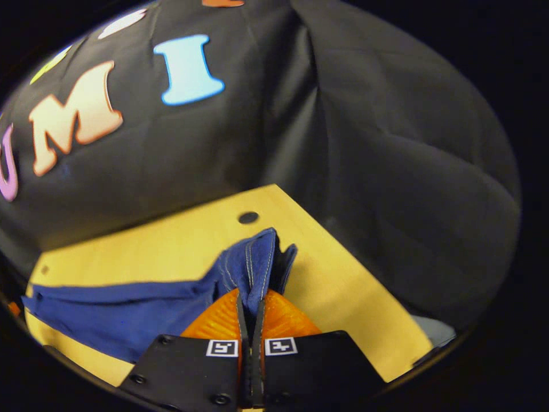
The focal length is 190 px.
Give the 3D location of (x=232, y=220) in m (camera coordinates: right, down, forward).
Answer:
(-0.088, 0.034, 0.382)

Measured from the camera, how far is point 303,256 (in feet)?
0.925

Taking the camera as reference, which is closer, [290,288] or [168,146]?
[290,288]

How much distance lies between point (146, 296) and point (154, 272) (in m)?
0.072

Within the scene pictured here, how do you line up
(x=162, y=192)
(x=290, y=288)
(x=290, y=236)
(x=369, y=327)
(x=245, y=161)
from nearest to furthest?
1. (x=369, y=327)
2. (x=290, y=288)
3. (x=290, y=236)
4. (x=162, y=192)
5. (x=245, y=161)

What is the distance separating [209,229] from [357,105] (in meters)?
0.578

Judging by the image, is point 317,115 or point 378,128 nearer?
point 378,128

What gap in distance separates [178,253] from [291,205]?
0.871ft

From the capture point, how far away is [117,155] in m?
0.292

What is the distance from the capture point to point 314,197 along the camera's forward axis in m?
0.683

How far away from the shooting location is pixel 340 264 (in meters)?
0.258

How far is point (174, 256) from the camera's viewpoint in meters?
0.292

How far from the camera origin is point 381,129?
434 mm

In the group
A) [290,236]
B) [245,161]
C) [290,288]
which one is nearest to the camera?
[290,288]

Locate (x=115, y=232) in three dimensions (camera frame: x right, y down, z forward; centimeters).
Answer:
(-42.4, 7.9, 35.7)

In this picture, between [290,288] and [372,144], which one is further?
[372,144]

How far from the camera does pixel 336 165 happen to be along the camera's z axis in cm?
61.4

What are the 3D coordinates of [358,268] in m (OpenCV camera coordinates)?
(0.130, 0.104, 0.245)

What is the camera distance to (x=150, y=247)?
0.311 meters

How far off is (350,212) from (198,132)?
573mm

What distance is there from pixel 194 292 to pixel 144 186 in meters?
0.325

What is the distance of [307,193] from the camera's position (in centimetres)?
66.5

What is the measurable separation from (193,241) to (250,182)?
26.8 centimetres
